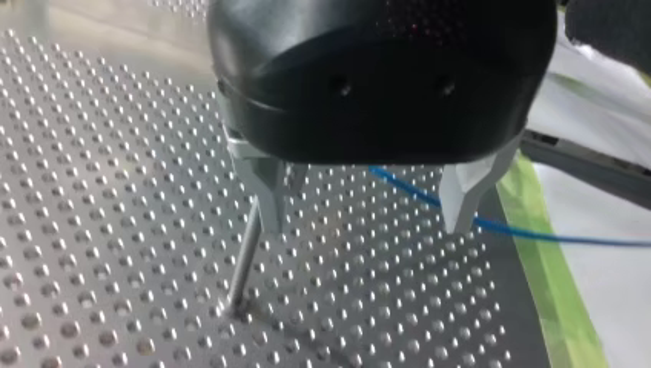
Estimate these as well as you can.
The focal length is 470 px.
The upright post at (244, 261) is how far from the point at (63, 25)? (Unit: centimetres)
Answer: About 33.9cm, straight-line.
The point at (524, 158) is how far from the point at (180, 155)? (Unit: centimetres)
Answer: About 36.1cm, straight-line.
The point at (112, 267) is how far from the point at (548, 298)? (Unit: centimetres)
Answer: About 32.5cm, straight-line.
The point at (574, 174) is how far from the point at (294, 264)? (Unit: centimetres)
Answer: About 38.3cm, straight-line.
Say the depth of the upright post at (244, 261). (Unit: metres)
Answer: Around 0.259m.
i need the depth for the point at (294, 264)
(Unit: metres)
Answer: 0.326m or so.
